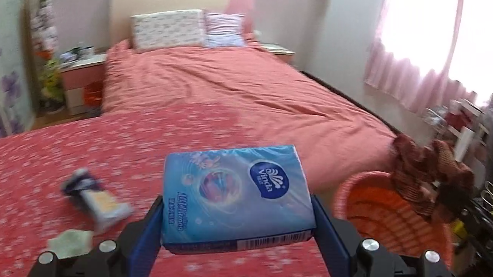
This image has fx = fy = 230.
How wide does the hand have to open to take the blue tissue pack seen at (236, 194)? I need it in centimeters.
6.9 centimeters
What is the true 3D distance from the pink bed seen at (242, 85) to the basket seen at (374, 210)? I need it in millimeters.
1056 millimeters
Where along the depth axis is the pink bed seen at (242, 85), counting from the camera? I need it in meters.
1.331 meters
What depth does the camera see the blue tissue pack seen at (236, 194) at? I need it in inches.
4.1 inches
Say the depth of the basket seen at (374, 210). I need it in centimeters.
43.9 centimeters
